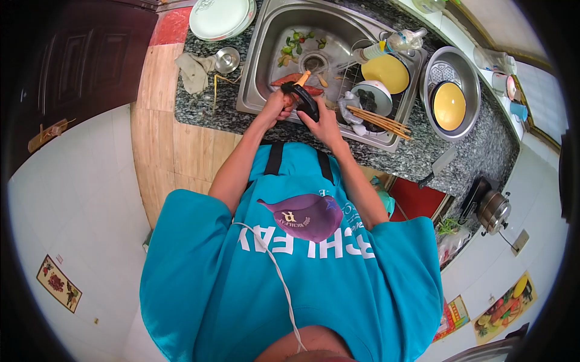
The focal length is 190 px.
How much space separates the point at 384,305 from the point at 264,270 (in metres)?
0.161

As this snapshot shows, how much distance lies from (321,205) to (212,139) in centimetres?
127.1

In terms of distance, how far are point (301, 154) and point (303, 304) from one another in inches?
14.89

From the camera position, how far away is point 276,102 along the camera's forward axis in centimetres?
43.5

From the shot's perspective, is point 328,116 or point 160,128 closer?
point 328,116

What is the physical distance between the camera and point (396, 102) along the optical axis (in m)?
0.530

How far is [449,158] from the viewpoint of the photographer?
590 mm

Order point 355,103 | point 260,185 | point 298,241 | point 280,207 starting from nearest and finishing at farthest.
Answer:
point 298,241 < point 280,207 < point 260,185 < point 355,103

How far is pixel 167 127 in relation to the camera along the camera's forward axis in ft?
4.096

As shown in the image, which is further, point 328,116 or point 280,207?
point 328,116

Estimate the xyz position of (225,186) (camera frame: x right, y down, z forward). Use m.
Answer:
(-0.137, 0.018, 0.372)

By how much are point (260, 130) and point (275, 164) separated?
93 mm

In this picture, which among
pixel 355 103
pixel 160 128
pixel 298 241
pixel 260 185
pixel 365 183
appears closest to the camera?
pixel 298 241

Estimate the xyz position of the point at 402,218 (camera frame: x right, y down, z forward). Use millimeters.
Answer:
(801, 295, 1135)

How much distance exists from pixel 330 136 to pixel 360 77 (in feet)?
0.990

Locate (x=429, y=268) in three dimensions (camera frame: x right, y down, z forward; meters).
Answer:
(0.232, 0.152, 0.215)

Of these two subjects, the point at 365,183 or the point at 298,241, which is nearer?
the point at 298,241

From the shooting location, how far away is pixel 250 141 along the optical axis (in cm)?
42.6

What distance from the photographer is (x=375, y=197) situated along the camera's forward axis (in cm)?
39.3

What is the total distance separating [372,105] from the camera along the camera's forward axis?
0.547 m

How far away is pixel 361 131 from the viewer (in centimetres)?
57.8

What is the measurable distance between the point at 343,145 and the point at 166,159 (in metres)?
1.568

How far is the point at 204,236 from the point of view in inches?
9.21
